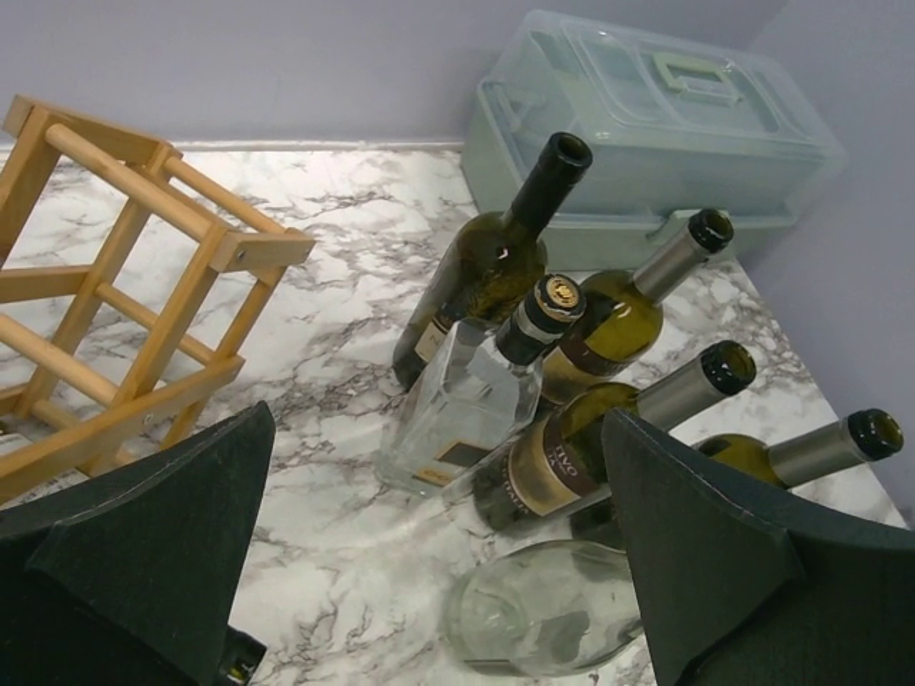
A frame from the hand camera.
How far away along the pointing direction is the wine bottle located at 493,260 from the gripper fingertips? approx. 21.6 cm
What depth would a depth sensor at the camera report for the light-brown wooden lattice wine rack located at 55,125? approx. 28.2 cm
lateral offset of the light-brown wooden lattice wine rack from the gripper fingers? left by 20.0 cm
